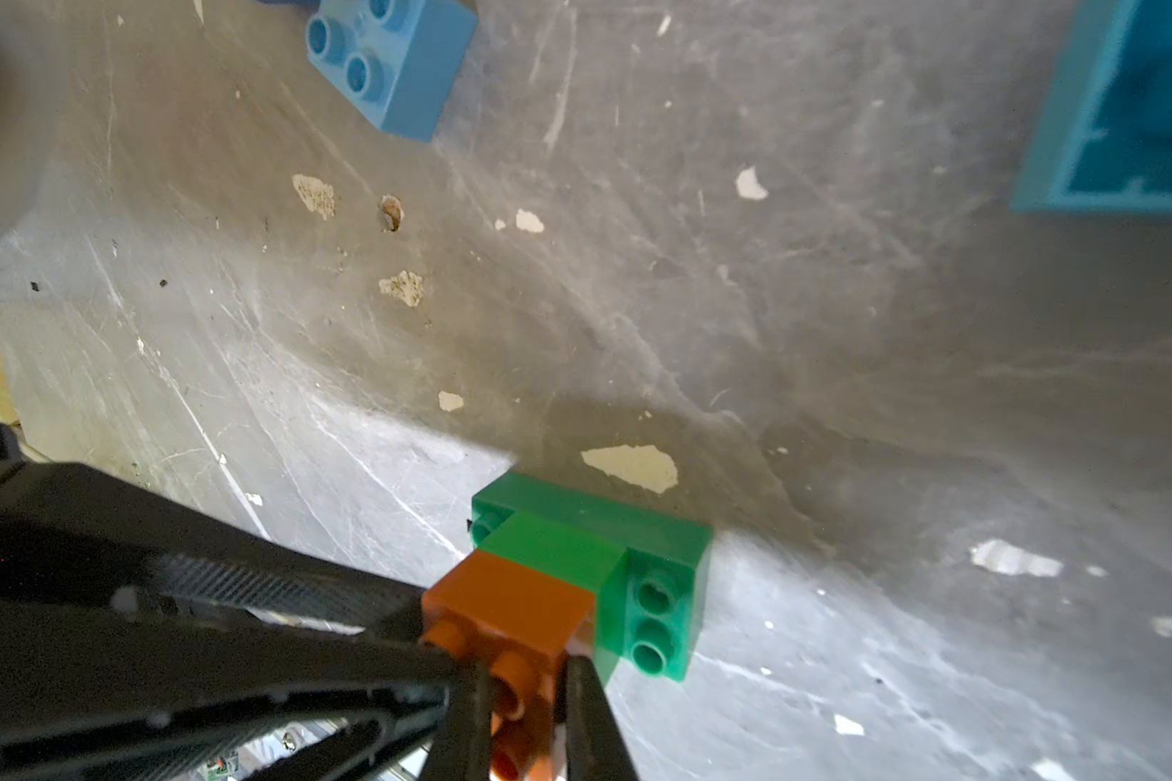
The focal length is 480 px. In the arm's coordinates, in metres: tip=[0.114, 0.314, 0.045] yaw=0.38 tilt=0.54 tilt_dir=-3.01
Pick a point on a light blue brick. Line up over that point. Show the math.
Light blue brick: at (390, 32)
Where the gripper would land: (521, 684)
Gap right in the picture ≈ -0.052 m
Gap up in the picture ≈ 0.117 m
Picture right, in the arm's axes = (cos(yaw), sin(yaw)) = (cos(0.38), sin(0.38)) = (0.929, 0.371)
Picture up, in the arm's axes = (-sin(yaw), cos(yaw)) = (-0.371, 0.929)
Move = gap right × picture right + gap up × picture up = -0.052 × (0.929, 0.371) + 0.117 × (-0.371, 0.929) = (-0.092, 0.089) m
Target = tip + move = (0.114, 0.314) + (-0.092, 0.089) = (0.022, 0.403) m
Length of the move = √((-0.092)² + 0.089²) = 0.128 m
Lined up to begin with (within 0.02 m)? 0.128 ≥ 0.02, so no
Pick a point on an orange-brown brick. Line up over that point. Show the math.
Orange-brown brick: at (510, 616)
Where the gripper would land: (521, 684)
Gap right in the picture ≈ -0.002 m
Gap up in the picture ≈ 0.013 m
Picture right, in the arm's axes = (cos(yaw), sin(yaw)) = (cos(0.38), sin(0.38)) = (0.929, 0.371)
Picture up, in the arm's axes = (-sin(yaw), cos(yaw)) = (-0.371, 0.929)
Move = gap right × picture right + gap up × picture up = -0.002 × (0.929, 0.371) + 0.013 × (-0.371, 0.929) = (-0.007, 0.011) m
Target = tip + move = (0.114, 0.314) + (-0.007, 0.011) = (0.107, 0.325) m
Length of the move = √((-0.007)² + 0.011²) = 0.013 m
Lined up to begin with (within 0.02 m)? 0.013 < 0.02, so yes
